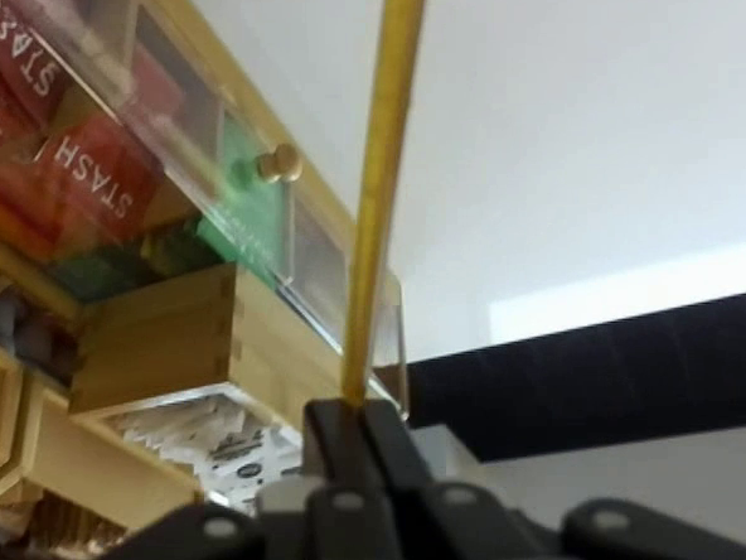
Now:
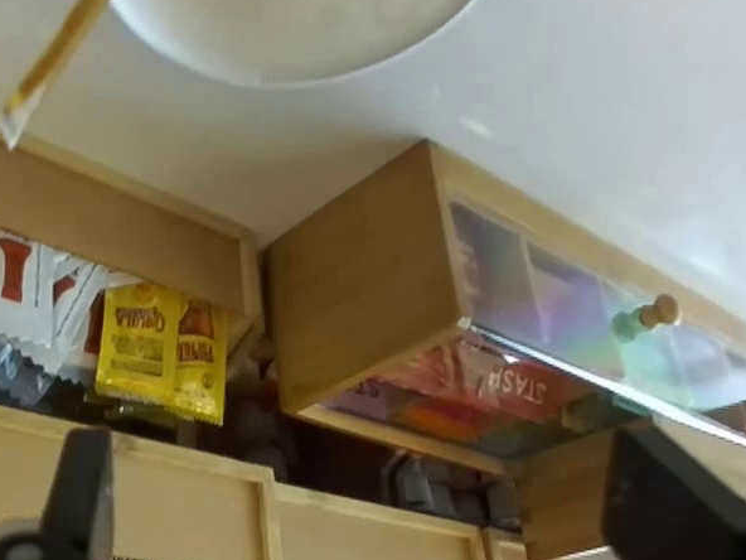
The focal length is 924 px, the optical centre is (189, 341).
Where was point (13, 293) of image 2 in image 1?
out of view
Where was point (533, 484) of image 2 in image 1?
[100, 329]
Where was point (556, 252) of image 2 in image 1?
[174, 30]
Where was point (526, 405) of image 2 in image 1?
[102, 211]
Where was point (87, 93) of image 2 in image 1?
out of view
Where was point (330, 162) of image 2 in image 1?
out of view
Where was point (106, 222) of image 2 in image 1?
out of view
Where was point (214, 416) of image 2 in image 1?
out of view
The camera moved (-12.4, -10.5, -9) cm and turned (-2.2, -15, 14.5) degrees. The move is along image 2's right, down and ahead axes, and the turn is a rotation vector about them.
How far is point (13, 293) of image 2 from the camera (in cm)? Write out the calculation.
Same point in image 1: out of view, so can't triangulate
Depth ≈ 38.1 cm
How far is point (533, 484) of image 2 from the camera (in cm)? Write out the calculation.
Same point in image 1: (100, 329)
Lens distortion: small
With the camera's turn undone = (100, 329) rotated by (2.2, 15, -14.5) degrees = (336, 285)
Shift in y = 285 − 484 = -199 px
Pixels from centre = 285 − 341 = -56 px
Depth = (focal length × move down − pixels from centre × move ahead) ÷ shift = (924 × (-10.5) − (-56) × (-9)) ÷ (-199) = (-9702 − 504) ÷ (-199) = -10206 ÷ (-199) = 51.3 cm
